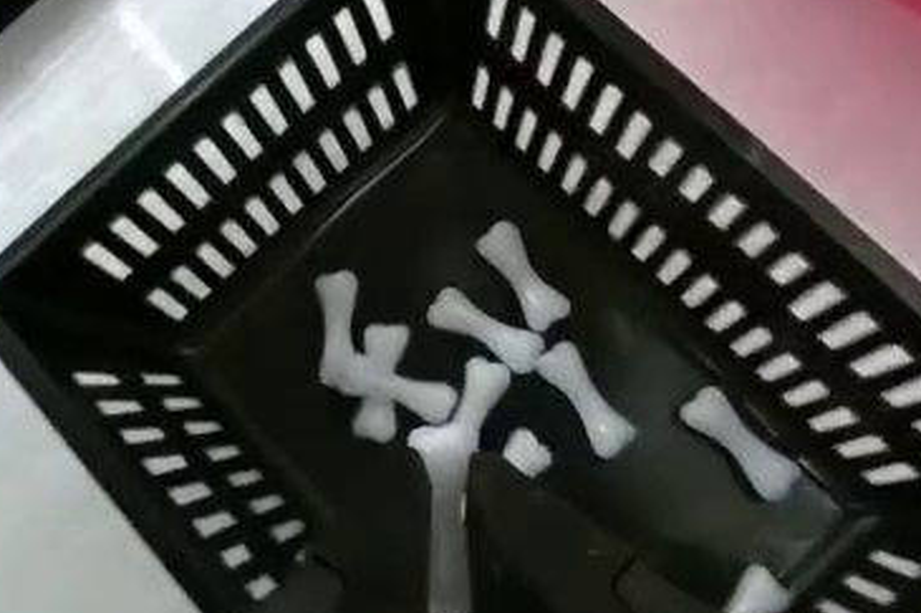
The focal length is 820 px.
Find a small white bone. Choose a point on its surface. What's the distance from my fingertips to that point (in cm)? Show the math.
Where the fingertips would meet: at (449, 489), depth ≈ 11.0 cm
Small white bone: at (543, 301), depth ≈ 17.3 cm
Forward = object depth - fingertip depth = 17.3 - 11.0 = 6.3 cm
Right of the fingertips ≈ 2.6 cm
Down from the fingertips ≈ -2.8 cm
Distance = sqrt(forward^2 + right^2 + down^2) = sqrt(6.3^2 + 2.6^2 + (-2.8)^2) = 7.4 cm
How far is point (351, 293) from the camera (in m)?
0.179
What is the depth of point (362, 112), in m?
0.168
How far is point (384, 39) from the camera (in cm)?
16.0
